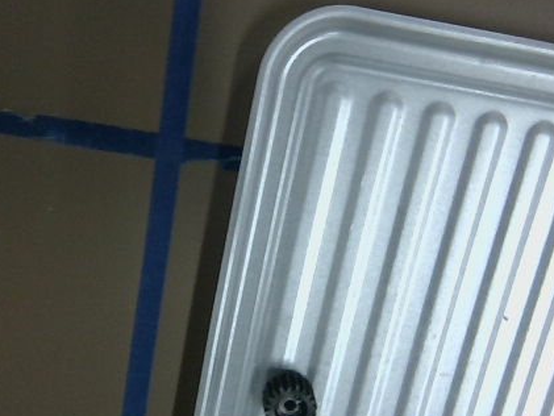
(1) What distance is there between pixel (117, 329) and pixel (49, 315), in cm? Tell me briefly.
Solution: Pixel (117, 329) and pixel (49, 315) are 2.8 cm apart.
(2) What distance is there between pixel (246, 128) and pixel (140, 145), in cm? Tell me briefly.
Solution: Pixel (246, 128) and pixel (140, 145) are 4.1 cm apart.
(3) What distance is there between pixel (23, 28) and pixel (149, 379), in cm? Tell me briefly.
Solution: Pixel (23, 28) and pixel (149, 379) are 14.6 cm apart.
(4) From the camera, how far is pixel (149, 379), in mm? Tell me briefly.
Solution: The z-distance from the camera to pixel (149, 379) is 251 mm.
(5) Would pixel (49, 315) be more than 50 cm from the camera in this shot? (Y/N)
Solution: N.
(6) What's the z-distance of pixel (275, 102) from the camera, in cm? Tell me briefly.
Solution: Relative to the camera, pixel (275, 102) sits at a depth of 22.5 cm.
